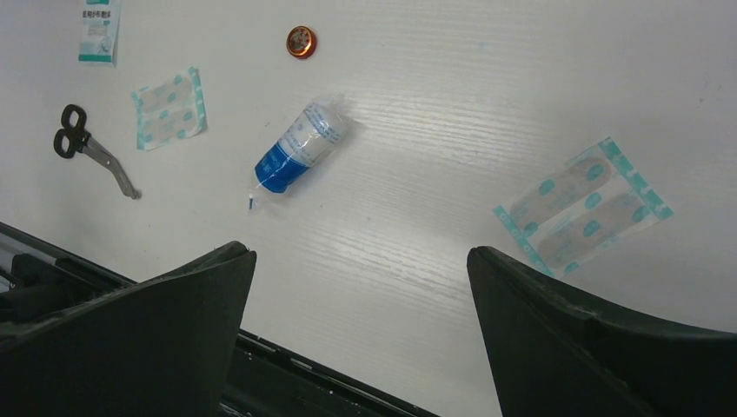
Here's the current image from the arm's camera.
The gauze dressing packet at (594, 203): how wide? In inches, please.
2.3 in

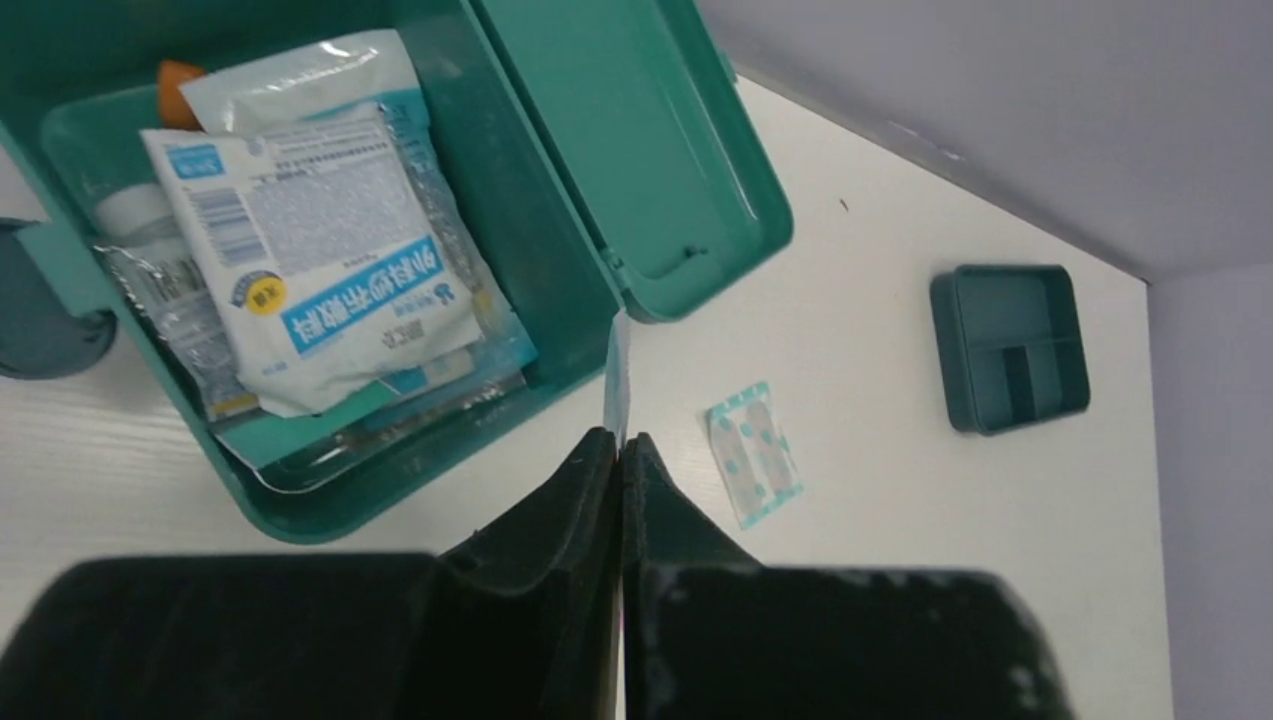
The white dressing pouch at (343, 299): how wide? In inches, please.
3.4 in

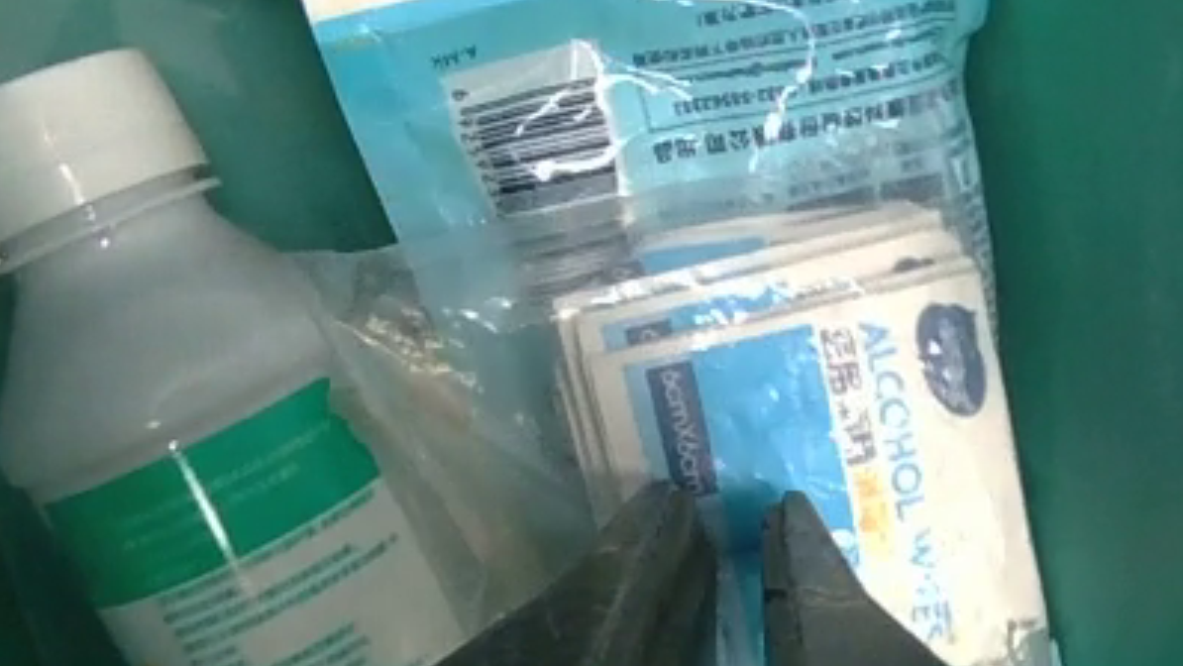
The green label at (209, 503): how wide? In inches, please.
0.5 in

